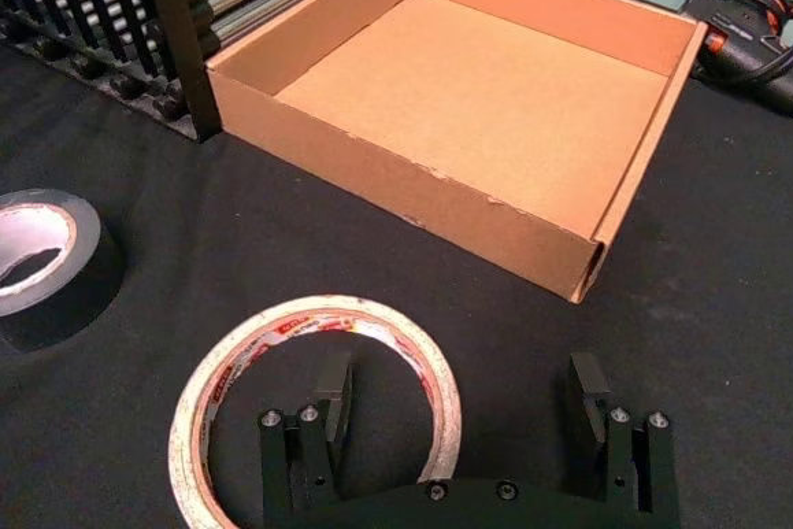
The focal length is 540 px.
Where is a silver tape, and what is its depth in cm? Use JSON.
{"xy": [82, 284], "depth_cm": 19.3}
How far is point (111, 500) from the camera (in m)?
0.163
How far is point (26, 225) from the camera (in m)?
0.211
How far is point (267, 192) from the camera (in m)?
0.252
